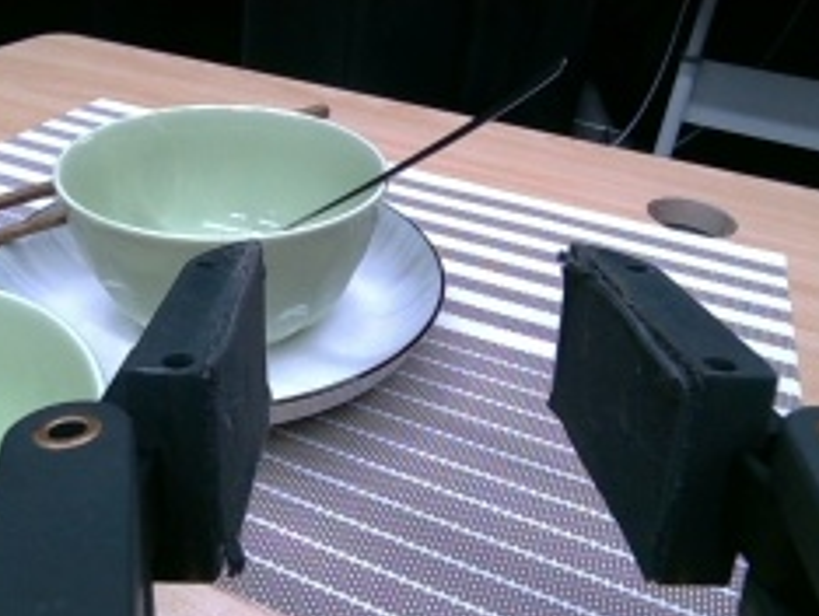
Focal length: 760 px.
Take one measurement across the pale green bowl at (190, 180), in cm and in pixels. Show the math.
Actual span ≈ 11.0 cm
Opposite edges: (60, 197), (369, 238)
Span in the image = √((369 - 60)² + (238 - 197)²) = 312 px
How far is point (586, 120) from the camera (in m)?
2.107
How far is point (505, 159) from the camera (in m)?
0.492
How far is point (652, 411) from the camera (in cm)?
7.8
